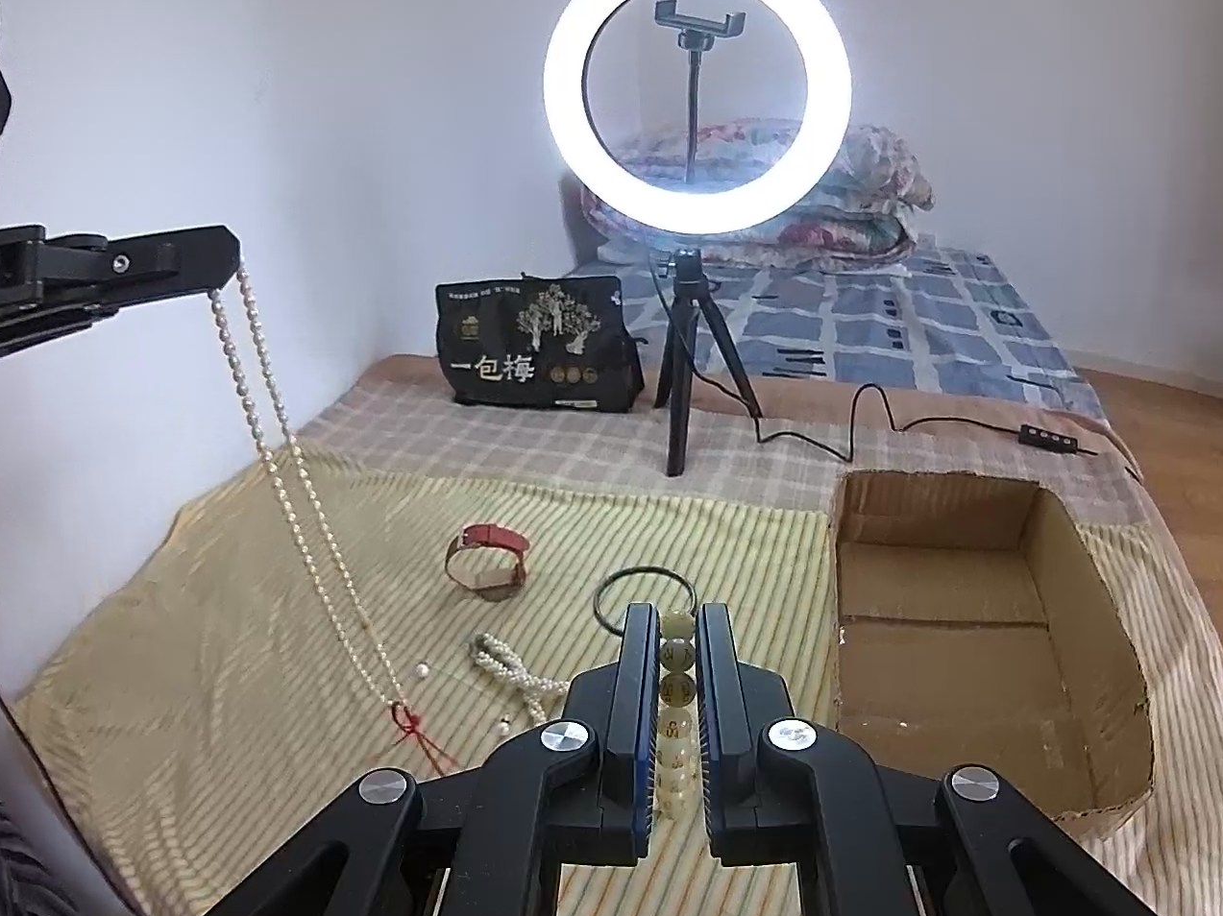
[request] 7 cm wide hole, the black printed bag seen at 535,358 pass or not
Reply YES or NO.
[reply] NO
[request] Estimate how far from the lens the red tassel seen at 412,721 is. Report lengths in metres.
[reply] 0.313 m
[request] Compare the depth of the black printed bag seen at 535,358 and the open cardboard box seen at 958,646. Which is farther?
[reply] the black printed bag
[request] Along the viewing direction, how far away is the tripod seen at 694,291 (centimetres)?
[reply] 51.8 cm
